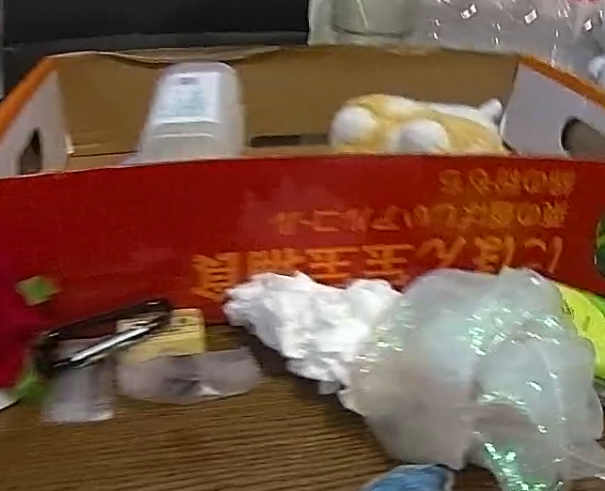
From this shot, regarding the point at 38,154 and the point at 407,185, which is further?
the point at 38,154

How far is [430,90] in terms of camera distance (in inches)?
19.08

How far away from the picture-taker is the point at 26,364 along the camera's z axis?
0.233 m

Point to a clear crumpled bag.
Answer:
(489, 371)

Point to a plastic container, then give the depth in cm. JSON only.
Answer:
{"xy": [188, 109], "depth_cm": 31.3}

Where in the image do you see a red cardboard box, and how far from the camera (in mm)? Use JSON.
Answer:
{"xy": [338, 237], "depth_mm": 268}

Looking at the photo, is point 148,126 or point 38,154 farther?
point 38,154

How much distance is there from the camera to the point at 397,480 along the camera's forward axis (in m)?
0.175

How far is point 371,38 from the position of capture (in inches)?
24.56

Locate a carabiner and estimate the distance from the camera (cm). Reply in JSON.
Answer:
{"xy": [98, 341], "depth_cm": 24.6}

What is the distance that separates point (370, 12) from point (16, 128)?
419 millimetres

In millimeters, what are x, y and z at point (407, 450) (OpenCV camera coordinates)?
(29, 58, 193)

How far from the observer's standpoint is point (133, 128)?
18.11 inches

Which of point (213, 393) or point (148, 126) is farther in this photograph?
point (148, 126)

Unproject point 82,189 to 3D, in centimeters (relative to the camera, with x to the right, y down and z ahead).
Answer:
(-7.8, -2.1, 23.9)

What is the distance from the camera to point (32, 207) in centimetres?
23.9

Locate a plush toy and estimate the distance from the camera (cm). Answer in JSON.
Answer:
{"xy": [416, 130], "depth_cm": 32.4}

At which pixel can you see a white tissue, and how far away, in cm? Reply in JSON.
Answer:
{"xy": [313, 311], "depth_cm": 23.1}

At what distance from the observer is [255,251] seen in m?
0.264

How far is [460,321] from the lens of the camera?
0.186 m

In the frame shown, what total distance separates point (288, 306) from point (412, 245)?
0.219ft

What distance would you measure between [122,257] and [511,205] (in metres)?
0.153

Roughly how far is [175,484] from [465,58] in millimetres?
376
